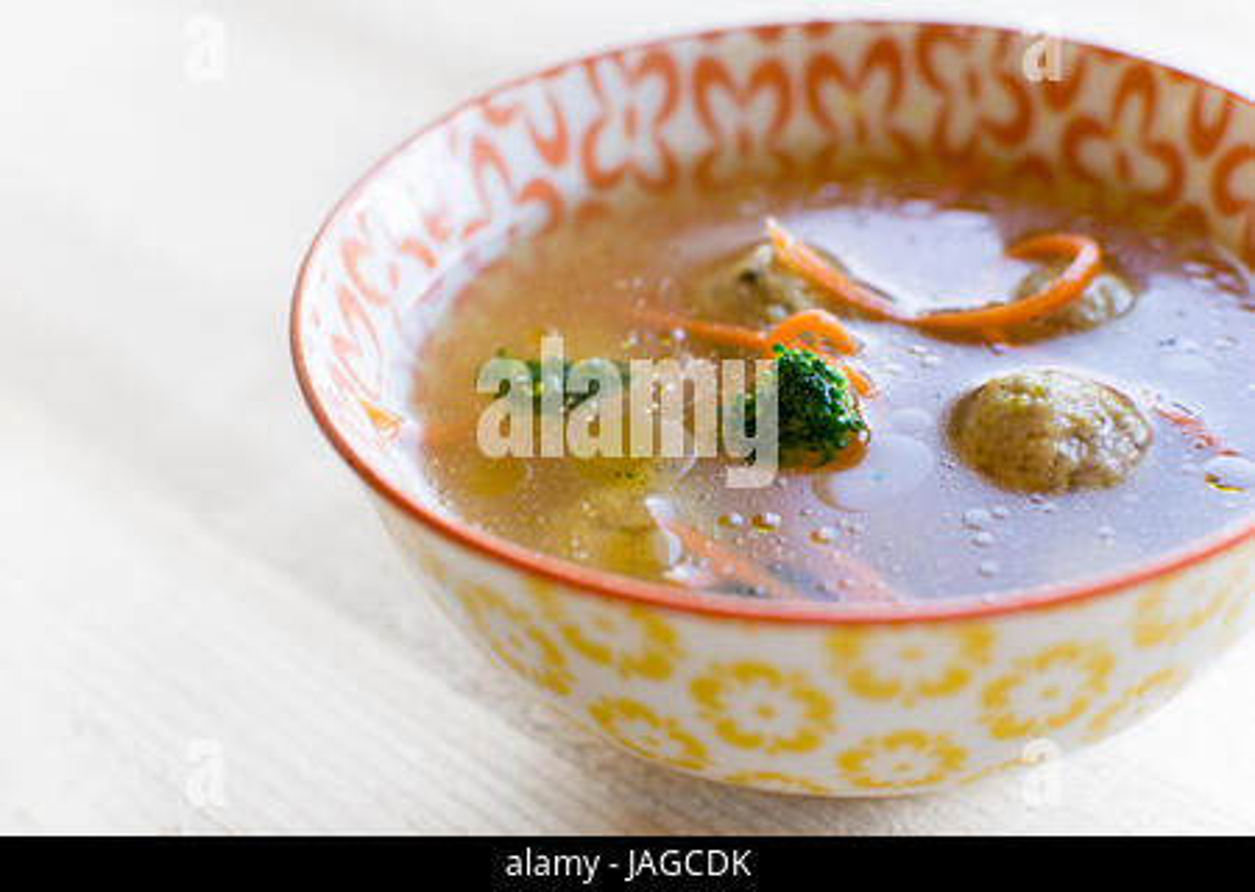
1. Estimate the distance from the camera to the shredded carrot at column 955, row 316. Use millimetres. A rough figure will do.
331mm
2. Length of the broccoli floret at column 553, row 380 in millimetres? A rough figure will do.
18mm
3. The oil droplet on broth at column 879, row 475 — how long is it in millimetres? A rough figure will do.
16mm
